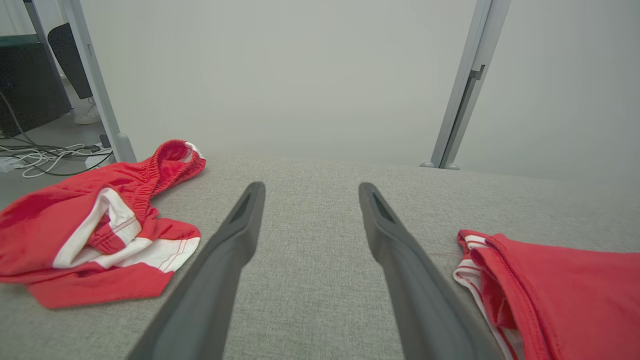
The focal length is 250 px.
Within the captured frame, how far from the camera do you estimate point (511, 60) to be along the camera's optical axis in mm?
542

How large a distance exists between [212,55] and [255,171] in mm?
432

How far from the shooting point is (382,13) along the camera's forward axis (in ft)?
1.735

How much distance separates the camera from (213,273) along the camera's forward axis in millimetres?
68

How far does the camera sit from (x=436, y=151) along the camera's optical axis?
0.677 m

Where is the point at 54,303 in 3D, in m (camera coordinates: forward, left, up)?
(0.171, 0.201, -0.098)

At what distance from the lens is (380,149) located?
0.690 m

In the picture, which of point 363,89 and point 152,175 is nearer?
point 152,175

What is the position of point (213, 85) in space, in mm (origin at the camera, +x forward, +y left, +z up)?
(655, 288, 238)

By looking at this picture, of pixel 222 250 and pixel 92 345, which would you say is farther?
pixel 92 345

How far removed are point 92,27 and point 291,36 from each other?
1.780ft

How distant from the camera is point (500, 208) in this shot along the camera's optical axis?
11.79 inches

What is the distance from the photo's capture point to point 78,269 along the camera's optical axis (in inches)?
7.21

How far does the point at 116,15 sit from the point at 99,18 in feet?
0.174

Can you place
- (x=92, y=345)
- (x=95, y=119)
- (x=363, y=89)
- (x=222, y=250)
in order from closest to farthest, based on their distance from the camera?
(x=222, y=250) → (x=92, y=345) → (x=363, y=89) → (x=95, y=119)

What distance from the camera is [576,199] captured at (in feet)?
1.083

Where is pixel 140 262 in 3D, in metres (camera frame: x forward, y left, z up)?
(0.201, 0.151, -0.075)

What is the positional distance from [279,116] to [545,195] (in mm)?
583

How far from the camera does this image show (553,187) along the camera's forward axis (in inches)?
14.24

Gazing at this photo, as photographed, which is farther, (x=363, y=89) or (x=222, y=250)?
(x=363, y=89)

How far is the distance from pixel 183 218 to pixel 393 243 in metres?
0.258

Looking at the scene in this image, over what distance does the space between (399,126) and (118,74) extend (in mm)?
799

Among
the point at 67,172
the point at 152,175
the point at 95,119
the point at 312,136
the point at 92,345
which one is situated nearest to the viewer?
the point at 92,345
